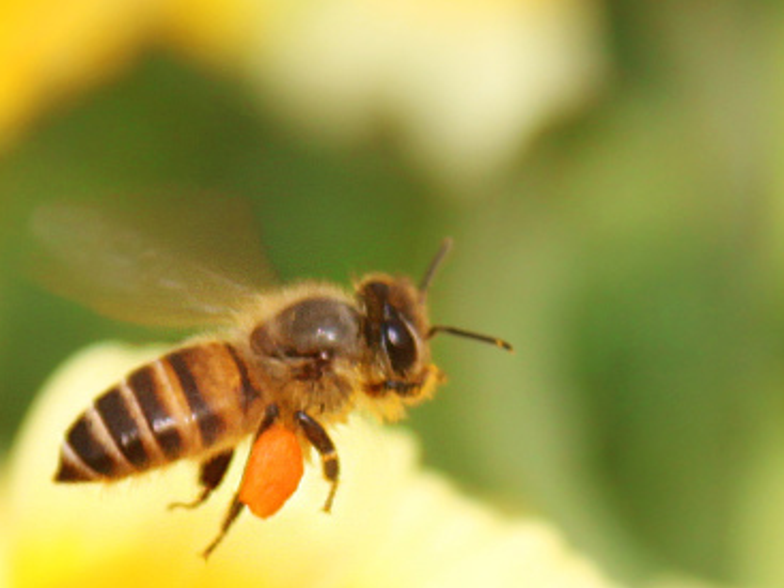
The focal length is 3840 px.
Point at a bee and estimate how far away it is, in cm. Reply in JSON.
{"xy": [238, 364], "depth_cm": 13.3}
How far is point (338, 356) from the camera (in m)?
0.14
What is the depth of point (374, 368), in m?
0.14
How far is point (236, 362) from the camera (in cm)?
13.3
